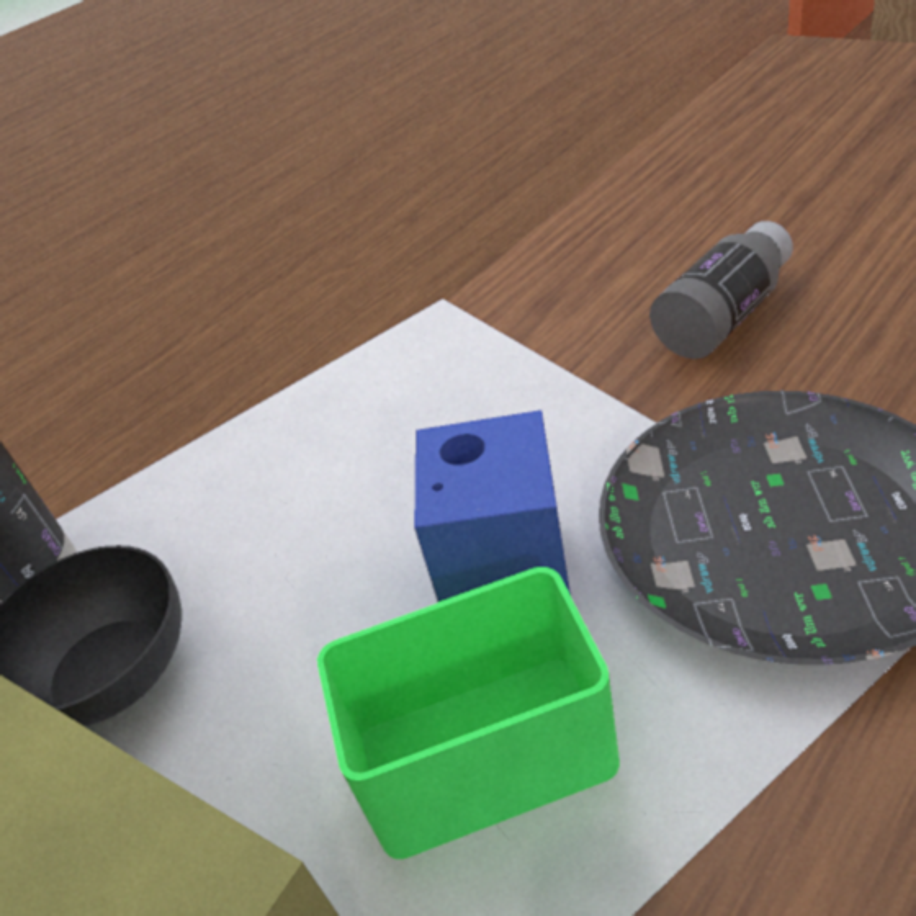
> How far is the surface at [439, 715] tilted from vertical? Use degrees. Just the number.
90
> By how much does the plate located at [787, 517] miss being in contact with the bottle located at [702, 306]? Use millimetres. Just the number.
45
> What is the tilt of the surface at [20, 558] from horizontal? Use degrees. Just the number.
90
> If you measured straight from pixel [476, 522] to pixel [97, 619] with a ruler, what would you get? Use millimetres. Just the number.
214
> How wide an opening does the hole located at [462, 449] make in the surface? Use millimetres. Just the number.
20
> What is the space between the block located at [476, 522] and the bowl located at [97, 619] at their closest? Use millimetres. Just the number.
118
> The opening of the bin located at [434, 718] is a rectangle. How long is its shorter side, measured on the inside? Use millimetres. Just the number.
55
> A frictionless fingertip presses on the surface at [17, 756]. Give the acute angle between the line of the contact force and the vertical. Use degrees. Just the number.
0
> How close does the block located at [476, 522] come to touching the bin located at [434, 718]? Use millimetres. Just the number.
17
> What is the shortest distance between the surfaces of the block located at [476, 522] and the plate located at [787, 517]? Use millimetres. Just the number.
17
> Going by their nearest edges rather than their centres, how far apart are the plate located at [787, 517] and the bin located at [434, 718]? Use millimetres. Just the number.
35
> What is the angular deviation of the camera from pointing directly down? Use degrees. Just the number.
49
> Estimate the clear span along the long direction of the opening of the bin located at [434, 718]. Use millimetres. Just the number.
91
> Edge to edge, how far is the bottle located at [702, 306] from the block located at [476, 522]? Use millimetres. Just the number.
143
